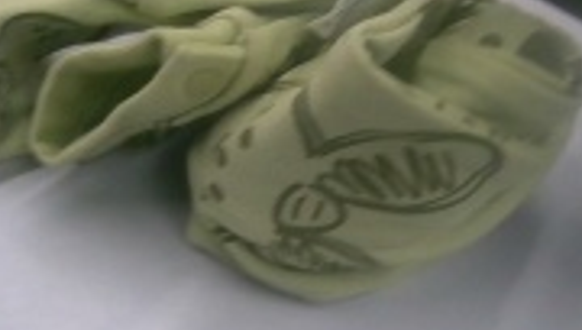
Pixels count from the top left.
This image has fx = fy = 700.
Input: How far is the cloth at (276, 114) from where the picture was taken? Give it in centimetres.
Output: About 18.1 centimeters
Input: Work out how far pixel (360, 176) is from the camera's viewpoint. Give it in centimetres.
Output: About 17.9 centimeters
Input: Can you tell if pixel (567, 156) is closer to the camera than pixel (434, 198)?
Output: No
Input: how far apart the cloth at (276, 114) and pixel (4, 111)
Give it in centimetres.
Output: About 8.1 centimeters
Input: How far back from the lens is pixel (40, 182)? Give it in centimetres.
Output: About 20.8 centimeters
